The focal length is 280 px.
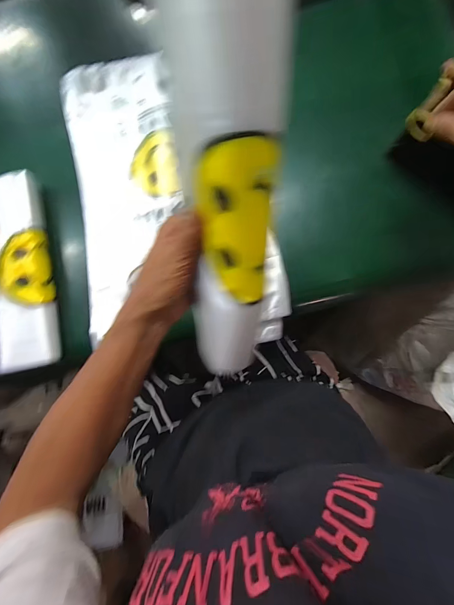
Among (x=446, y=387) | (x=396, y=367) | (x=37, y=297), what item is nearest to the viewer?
(x=446, y=387)

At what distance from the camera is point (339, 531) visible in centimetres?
21.8

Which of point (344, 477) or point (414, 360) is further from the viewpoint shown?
point (414, 360)

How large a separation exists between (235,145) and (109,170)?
441 mm

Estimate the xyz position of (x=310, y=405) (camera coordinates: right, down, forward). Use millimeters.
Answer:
(115, 137, 394)

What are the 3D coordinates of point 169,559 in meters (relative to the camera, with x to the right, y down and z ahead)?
(-0.043, 0.195, 0.234)

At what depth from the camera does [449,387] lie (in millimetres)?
375

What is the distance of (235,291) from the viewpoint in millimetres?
231

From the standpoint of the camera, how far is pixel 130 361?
277mm

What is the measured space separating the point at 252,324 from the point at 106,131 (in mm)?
476

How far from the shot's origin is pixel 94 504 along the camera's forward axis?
78.1cm

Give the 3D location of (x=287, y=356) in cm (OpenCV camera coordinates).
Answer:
(11.2, 9.3, 51.7)

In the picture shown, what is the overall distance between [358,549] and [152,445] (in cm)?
38.8

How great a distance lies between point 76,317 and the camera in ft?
1.651

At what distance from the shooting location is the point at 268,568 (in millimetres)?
194

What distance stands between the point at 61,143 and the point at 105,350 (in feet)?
1.615

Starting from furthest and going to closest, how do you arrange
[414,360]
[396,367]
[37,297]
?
1. [396,367]
2. [414,360]
3. [37,297]

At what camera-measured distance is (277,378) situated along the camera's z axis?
49.6 cm

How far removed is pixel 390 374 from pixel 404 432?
0.799 ft

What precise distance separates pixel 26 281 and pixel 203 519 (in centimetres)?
40.9

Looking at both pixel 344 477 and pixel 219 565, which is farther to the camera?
pixel 344 477

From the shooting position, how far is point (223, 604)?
194 mm

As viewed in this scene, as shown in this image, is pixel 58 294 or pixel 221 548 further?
pixel 58 294
